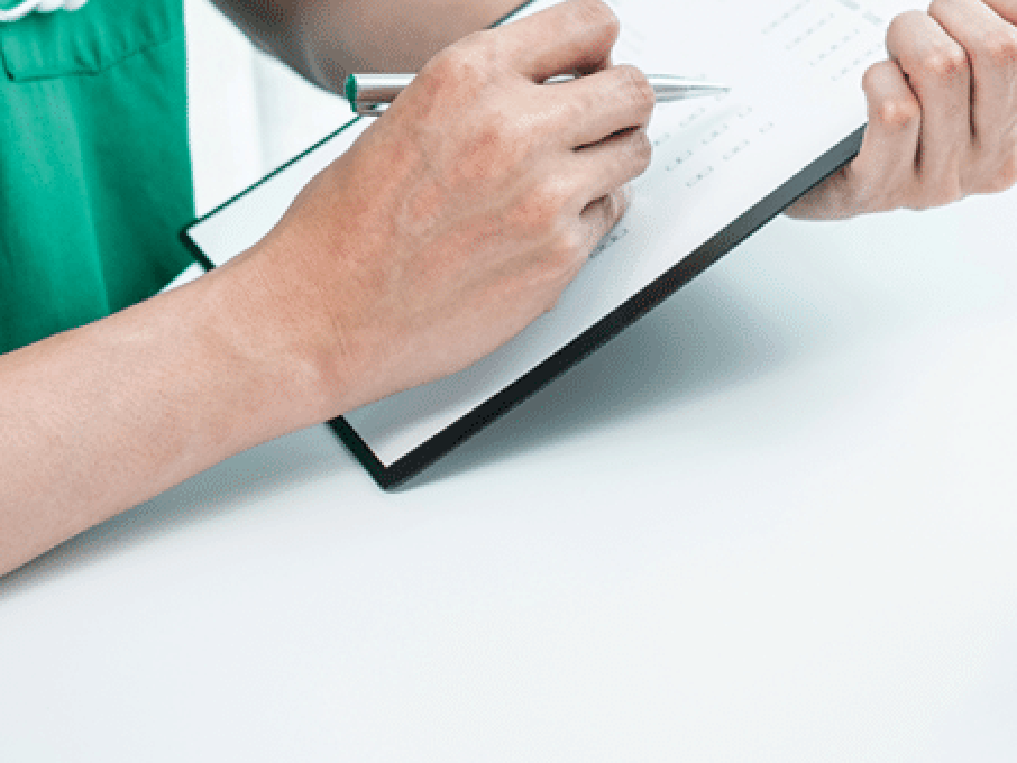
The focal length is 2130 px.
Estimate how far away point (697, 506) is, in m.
0.647
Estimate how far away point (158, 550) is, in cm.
64.3
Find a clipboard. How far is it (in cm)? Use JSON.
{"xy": [782, 39], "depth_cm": 73.4}
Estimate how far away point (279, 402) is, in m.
0.663
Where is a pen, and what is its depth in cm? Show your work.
Position in the image: (394, 81)
Edges: (349, 90), (726, 86)
Apparent span = sqrt((726 - 349)**2 + (90 - 86)**2) = 377 px
Actual span ~ 12.7 cm
Distance = focal length * actual span / apparent span = 2130 * 12.7 / 377 = 71.8 cm
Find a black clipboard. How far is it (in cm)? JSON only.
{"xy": [802, 180], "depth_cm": 69.5}
